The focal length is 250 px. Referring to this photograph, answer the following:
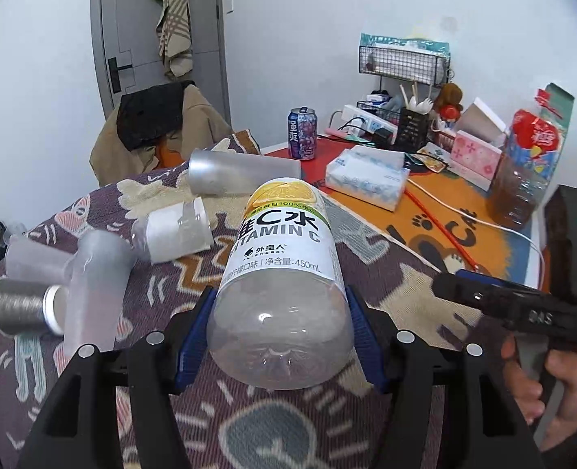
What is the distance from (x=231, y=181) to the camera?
0.409 metres

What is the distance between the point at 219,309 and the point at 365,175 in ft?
1.204

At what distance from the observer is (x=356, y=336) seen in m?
0.098

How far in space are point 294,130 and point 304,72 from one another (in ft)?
2.447

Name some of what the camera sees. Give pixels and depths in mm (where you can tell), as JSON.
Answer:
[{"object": "white-labelled bottle", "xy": [175, 235], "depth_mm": 284}, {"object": "purple can", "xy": [302, 133], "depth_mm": 504}, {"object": "frosted tall cup", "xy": [238, 172], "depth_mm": 404}, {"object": "silver can", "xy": [21, 304]}]

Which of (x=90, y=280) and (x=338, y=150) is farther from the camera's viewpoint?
(x=338, y=150)

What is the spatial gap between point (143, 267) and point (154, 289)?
0.156 feet

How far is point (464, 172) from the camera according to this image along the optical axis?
1.698ft

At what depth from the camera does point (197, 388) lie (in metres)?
0.194

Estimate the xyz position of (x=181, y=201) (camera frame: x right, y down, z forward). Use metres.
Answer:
(-0.194, -0.060, 0.425)

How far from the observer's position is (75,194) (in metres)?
1.208

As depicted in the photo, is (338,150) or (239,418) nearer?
(239,418)

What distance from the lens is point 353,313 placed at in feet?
0.342

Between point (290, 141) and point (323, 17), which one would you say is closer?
point (290, 141)

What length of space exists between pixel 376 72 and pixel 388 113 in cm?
13.4

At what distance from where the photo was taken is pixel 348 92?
35.52 inches

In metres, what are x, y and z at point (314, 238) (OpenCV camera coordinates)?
(0.013, 0.002, 0.125)

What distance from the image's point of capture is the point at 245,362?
0.100 metres
